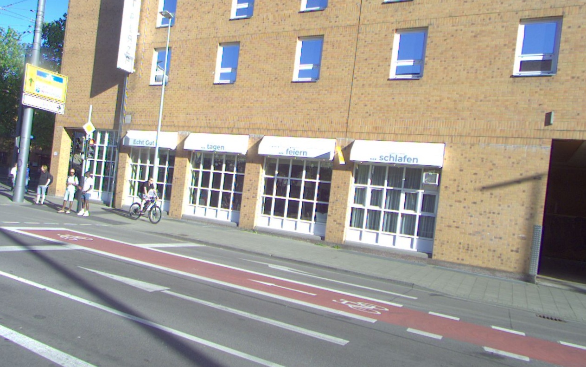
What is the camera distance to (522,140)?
15.4m

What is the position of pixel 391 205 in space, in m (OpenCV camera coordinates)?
(3.55, 0.77, 17.27)

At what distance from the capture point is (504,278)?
15.2 metres

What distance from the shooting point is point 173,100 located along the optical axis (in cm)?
2133

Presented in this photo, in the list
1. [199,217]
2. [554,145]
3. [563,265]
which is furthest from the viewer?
[563,265]

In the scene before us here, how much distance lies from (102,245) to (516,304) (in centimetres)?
989

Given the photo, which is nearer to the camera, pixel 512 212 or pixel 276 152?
pixel 512 212

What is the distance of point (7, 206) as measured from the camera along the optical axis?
1824 centimetres

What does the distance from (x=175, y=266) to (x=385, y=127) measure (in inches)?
412

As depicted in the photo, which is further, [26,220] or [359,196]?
[359,196]

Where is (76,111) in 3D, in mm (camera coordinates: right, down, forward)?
(-12011, -3845, 24278)

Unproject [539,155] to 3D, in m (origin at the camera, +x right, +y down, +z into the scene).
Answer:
(7.52, -0.80, 15.24)

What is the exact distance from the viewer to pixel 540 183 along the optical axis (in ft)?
49.8

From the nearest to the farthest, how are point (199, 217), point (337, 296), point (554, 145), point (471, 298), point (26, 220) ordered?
1. point (337, 296)
2. point (471, 298)
3. point (26, 220)
4. point (554, 145)
5. point (199, 217)

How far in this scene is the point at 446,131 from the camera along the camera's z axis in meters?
16.4

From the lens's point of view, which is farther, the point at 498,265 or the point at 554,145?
the point at 554,145

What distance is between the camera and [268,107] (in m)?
19.2

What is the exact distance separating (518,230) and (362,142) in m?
5.73

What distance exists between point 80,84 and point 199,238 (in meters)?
14.5

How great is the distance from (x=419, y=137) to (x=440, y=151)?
919 millimetres

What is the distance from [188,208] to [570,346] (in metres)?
16.1

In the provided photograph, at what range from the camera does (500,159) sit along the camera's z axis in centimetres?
1564

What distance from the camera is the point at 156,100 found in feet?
71.5
